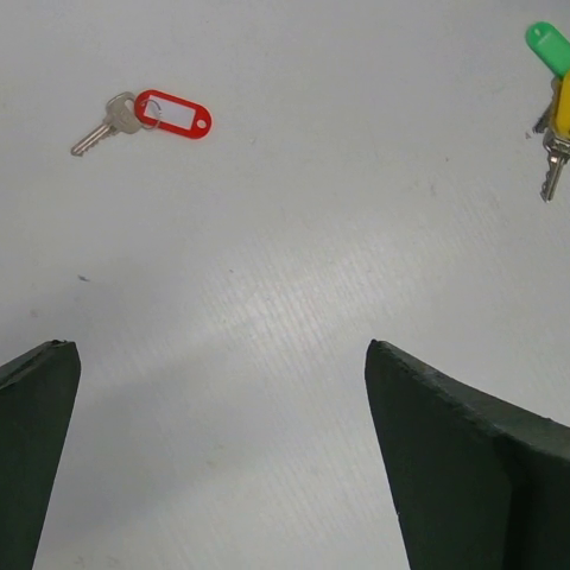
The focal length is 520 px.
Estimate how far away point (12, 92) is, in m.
0.316
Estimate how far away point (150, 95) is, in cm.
31.8
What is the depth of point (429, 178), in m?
0.331
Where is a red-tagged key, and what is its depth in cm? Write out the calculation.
Pixel: (184, 115)
Opposite edges: (134, 105), (210, 122)
Span in the image = √((210 − 134)² + (122 − 105)²) = 78 px
Real span ≈ 4.8 cm
Depth = focal length × real span / span in the image = 520 × 4.8 / 78 = 32.0 cm
